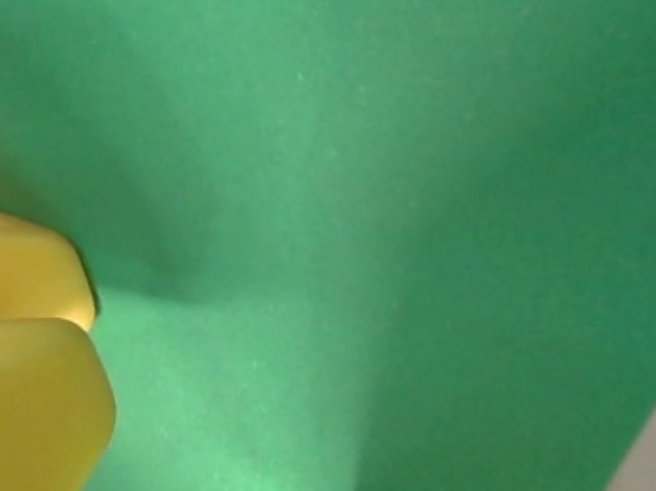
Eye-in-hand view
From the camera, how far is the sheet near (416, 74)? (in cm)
7.0 cm.
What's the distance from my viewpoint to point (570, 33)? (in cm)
6.1 cm.
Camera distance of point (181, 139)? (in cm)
9.1 cm.
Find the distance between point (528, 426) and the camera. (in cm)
7.4 cm.
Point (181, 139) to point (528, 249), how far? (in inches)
1.7 in.
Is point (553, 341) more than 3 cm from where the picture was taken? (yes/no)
Yes.
